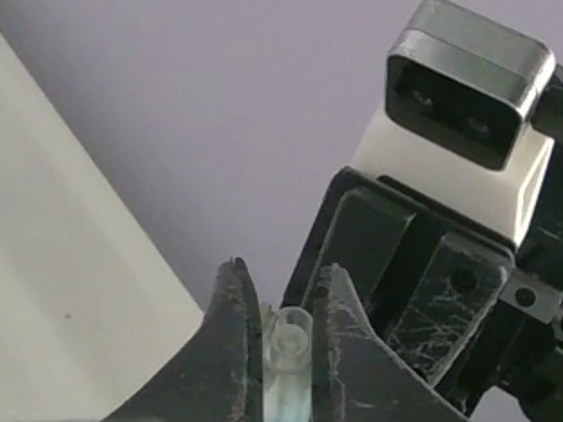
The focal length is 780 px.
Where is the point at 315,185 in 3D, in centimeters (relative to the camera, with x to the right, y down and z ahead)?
(3.5, -2.6, 78.3)

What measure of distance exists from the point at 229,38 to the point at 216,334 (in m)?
0.699

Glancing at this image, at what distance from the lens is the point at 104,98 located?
82.9 cm

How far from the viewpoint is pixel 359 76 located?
0.750 m

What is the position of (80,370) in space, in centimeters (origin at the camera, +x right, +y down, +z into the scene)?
(-15.3, 12.1, 60.1)

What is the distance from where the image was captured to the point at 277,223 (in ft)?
2.632

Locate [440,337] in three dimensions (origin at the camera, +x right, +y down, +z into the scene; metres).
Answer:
(0.046, 0.036, 0.222)

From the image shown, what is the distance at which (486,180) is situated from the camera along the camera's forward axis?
23.6 centimetres

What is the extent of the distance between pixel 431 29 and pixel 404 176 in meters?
0.050

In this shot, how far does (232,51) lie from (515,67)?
1.960 feet

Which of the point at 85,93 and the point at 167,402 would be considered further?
the point at 85,93

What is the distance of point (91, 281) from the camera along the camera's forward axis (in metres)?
0.675

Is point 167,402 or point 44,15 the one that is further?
point 44,15

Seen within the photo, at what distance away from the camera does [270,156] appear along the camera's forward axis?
0.792 metres

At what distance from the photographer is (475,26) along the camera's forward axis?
0.212 meters

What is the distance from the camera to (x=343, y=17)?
29.26 inches

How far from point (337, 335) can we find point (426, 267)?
0.410 feet

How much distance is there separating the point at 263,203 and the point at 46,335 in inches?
11.11

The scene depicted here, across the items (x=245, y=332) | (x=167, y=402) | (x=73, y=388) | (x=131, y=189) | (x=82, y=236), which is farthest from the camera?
(x=131, y=189)

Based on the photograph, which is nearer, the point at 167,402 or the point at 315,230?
the point at 167,402

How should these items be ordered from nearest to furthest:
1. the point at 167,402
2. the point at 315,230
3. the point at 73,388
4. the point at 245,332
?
the point at 167,402 → the point at 245,332 → the point at 315,230 → the point at 73,388

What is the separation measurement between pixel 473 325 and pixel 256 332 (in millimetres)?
126

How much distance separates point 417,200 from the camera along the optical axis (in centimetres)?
24.1
